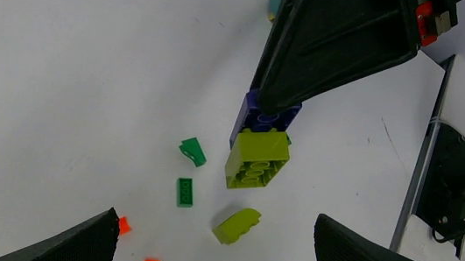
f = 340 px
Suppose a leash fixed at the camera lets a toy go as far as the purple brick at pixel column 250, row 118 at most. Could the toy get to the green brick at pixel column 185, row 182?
no
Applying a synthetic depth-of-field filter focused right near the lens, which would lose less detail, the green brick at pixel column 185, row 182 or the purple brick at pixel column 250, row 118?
the purple brick
